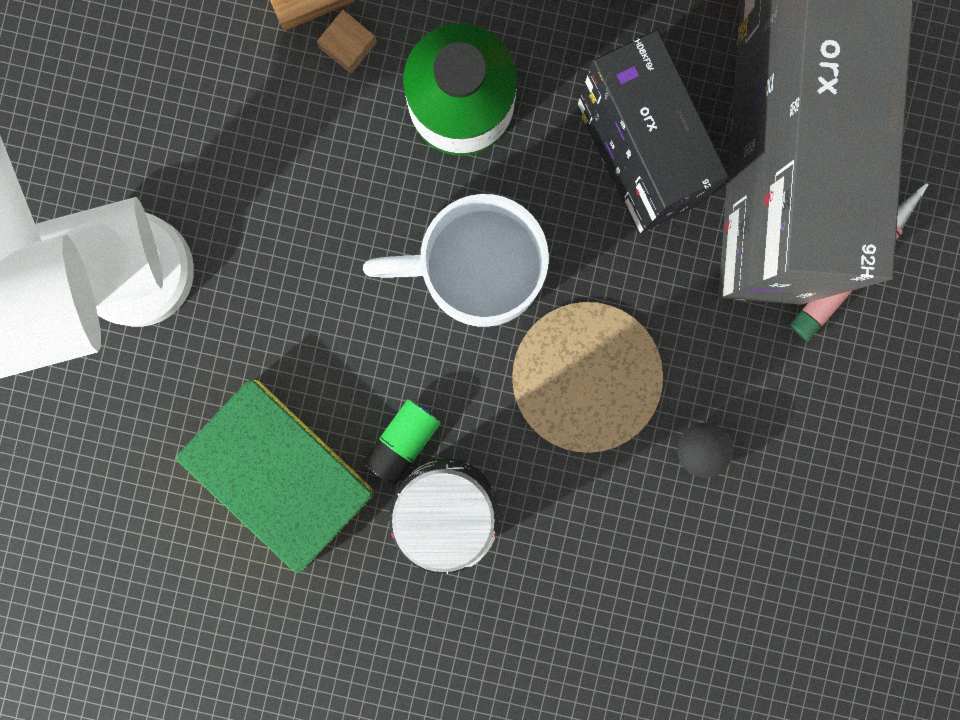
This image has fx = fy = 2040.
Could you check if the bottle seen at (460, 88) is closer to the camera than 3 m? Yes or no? yes
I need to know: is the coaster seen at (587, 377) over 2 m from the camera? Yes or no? no
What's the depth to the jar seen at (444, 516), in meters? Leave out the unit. 1.17
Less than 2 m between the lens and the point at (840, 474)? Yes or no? yes
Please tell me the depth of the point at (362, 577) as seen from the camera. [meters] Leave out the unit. 1.30
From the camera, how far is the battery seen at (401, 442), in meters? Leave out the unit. 1.28
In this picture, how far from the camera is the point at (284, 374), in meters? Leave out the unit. 1.31
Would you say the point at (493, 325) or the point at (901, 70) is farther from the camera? point at (493, 325)
